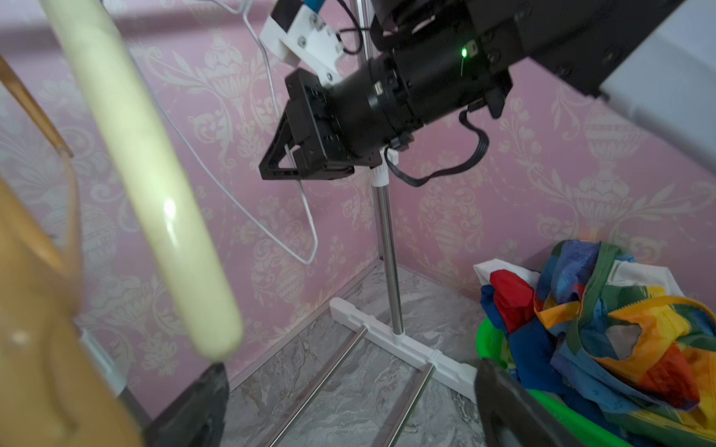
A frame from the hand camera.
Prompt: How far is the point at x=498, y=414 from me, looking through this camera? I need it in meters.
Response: 0.085m

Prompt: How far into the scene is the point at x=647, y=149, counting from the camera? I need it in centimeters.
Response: 42.5cm

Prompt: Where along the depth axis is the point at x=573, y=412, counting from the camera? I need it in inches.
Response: 15.7in

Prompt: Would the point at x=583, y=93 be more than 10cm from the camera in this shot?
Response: Yep

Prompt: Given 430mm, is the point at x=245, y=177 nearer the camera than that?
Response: Nope

